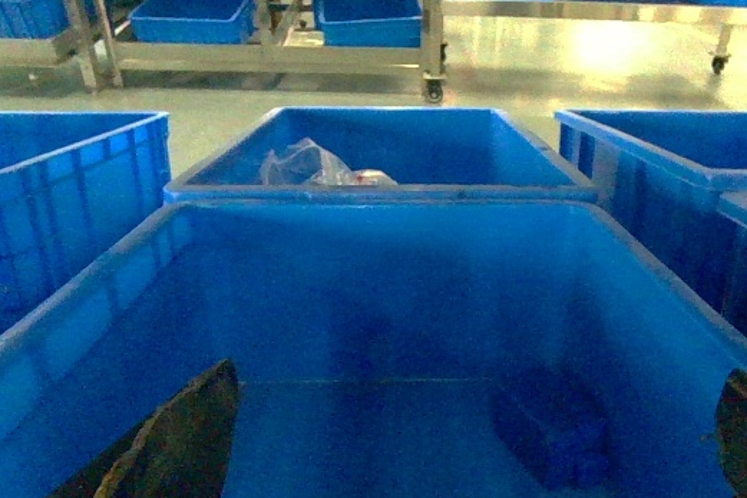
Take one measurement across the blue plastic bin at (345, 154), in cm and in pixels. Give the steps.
Real span ~ 34.3 cm
Endpoints: (214, 154), (555, 154)
Span in pixels = 555 - 214 = 341 px
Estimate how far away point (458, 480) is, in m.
0.40
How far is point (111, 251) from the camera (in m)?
0.34
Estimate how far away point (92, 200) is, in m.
0.67
